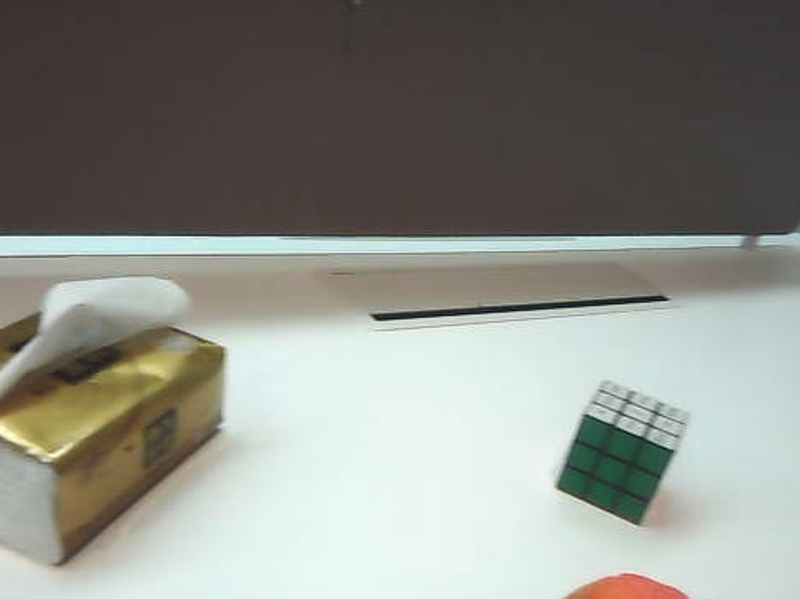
If the hand sits mid-frame, which side of it, right or left, has more room to spare because of the gold tissue box @ [34, 473]? -> Right
After a horizontal flip of this frame, like a selfie preview, where would the cube @ [629, 433] appear: right or left? -> Left
